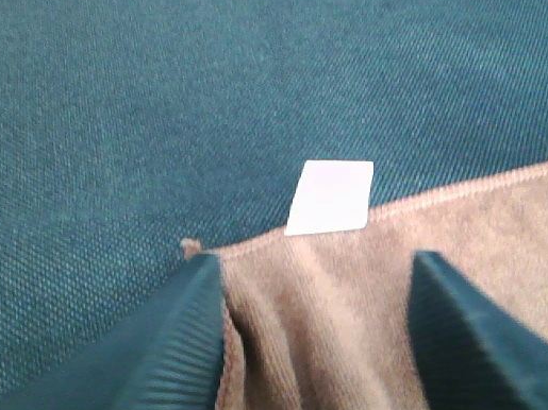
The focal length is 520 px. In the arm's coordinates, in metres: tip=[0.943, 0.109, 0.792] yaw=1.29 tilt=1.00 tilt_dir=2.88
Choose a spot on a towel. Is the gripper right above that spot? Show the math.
Towel: at (528, 260)
Spot straight below the gripper: (312, 361)
Error right in the image ≈ 0.078 m
Error up in the image ≈ 0.037 m
Image right, in the arm's axes = (cos(yaw), sin(yaw)) = (cos(1.29), sin(1.29)) = (0.277, 0.961)
Image up, in the arm's axes = (-sin(yaw), cos(yaw)) = (-0.961, 0.277)
Move = error right × image right + error up × image up = 0.078 × (0.277, 0.961) + 0.037 × (-0.961, 0.277) = (-0.014, 0.085) m
New position = tip + move = (0.943, 0.109) + (-0.014, 0.085) = (0.929, 0.194) m
Length of the move = √((-0.014)² + 0.085²) = 0.086 m
Lined up (within 0.02 m)? 0.086 ≥ 0.02, so no
